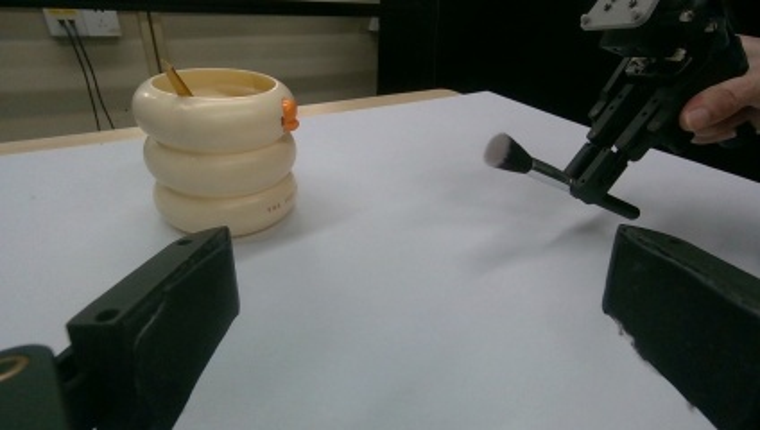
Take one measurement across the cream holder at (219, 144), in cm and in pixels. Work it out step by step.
Actual size ≈ 9.7 cm
Opposite edges: (144, 152), (294, 152)
Size in pixels = 294 - 144 = 150 px
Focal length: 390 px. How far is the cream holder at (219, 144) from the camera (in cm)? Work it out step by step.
Distance = focal length · actual size / size in pixels = 390 · 9.7 / 150 = 25.2 cm
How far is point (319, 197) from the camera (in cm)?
33.7
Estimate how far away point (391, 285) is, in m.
0.253
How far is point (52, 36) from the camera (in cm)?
111.4
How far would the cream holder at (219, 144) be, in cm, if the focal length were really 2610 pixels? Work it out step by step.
Distance = focal length · actual size / size in pixels = 2610 · 9.7 / 150 = 168.8 cm
